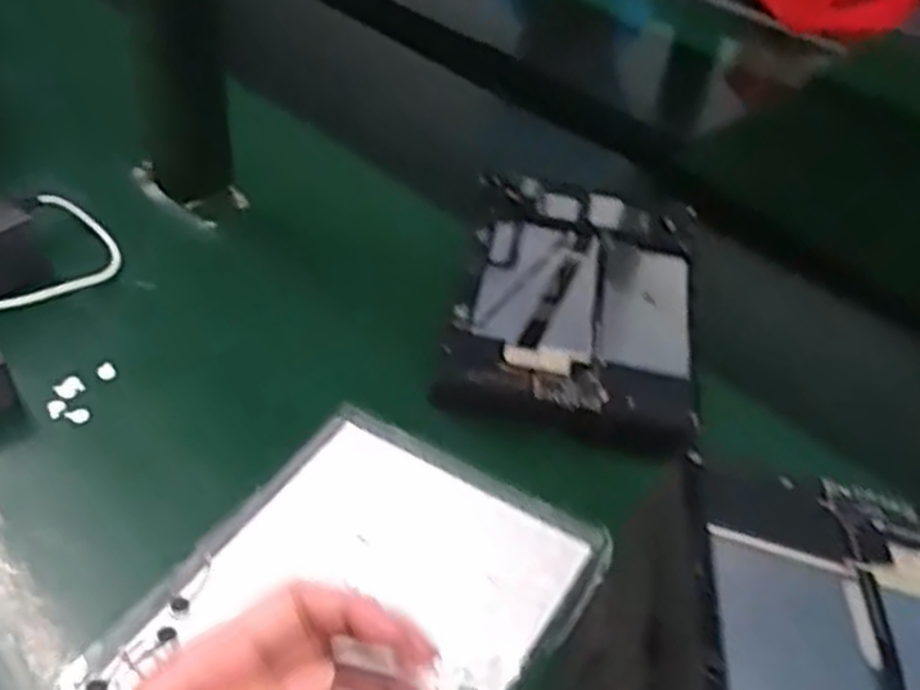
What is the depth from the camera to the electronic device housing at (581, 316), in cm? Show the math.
Edge pixels: (567, 187), (567, 432)
Physical span across the line of sight ≈ 15.8 cm
Span in pixels = 432 − 187 = 245 px
Focal length ≈ 920 px
Distance from the camera = focal length × physical span / span in pixels = 920 × 15.8 / 245 = 59.3 cm
